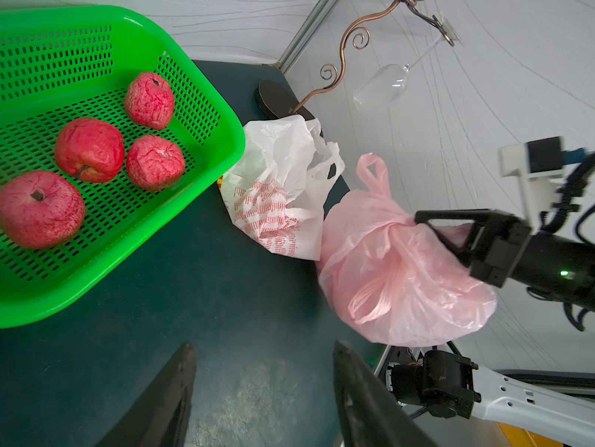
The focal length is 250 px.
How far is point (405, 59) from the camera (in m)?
0.583
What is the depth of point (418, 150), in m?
0.625
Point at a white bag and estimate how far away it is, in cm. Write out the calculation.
Location: (275, 191)
Edge pixels: (263, 246), (299, 115)
Size in pixels = sqrt((299 - 263)**2 + (246 - 115)**2) = 136 px
Real size ~ 22.9 cm
Depth = focal length * real size / size in pixels = 250 * 22.9 / 136 = 42.1 cm
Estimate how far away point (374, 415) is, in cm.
6.3
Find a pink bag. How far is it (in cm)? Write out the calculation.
Location: (399, 289)
Edge pixels: (337, 314), (433, 231)
Size in pixels = sqrt((433 - 337)**2 + (314 - 231)**2) = 127 px
Real size ~ 16.5 cm
Depth = focal length * real size / size in pixels = 250 * 16.5 / 127 = 32.5 cm
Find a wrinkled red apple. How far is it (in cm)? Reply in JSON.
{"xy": [40, 208], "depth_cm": 23.9}
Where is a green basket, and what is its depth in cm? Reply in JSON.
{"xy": [13, 72], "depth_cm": 28.7}
